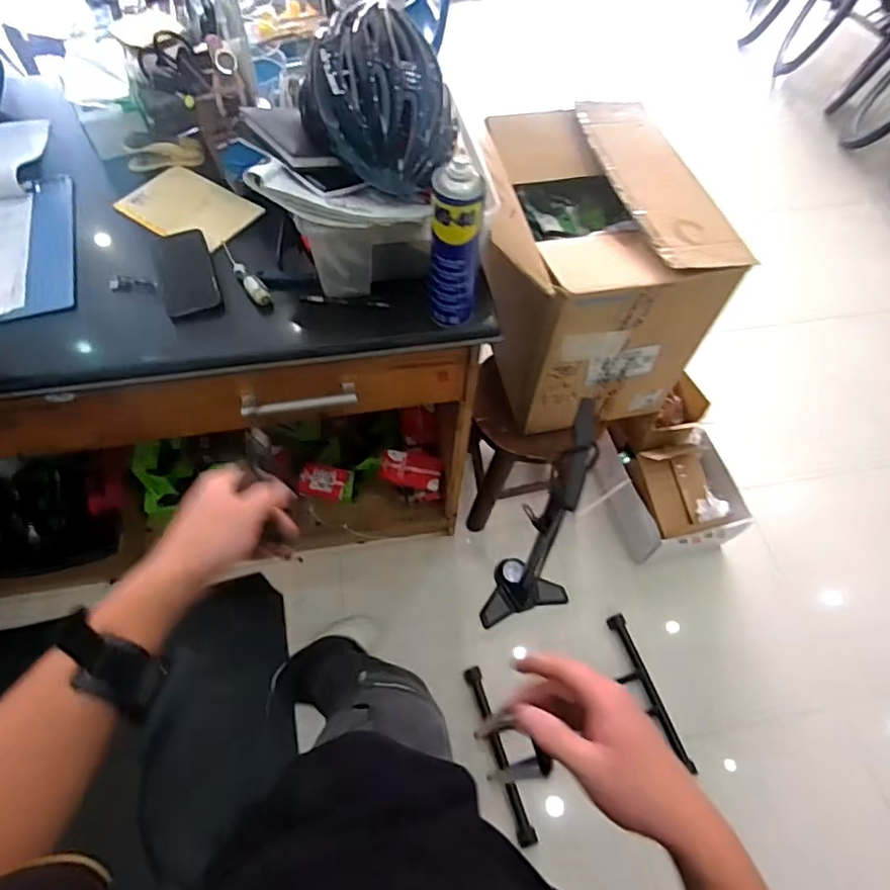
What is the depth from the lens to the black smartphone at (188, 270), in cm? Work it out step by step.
Opposite edges: (175, 234), (196, 316)
Real size across the view ≈ 12.9 cm
Apparent size = √((196 − 175)² + (316 − 234)²) = 85 px
Focal length ≈ 570 px
Depth = focal length × real size ÷ apparent size = 570 × 12.9 ÷ 85 = 86.5 cm
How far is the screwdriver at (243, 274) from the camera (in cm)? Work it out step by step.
Opposite edges: (223, 244), (270, 308)
Real size across the view ≈ 12.0 cm
Apparent size = √((270 − 223)² + (308 − 244)²) = 79 px
Depth = focal length × real size ÷ apparent size = 570 × 12.0 ÷ 79 = 86.6 cm
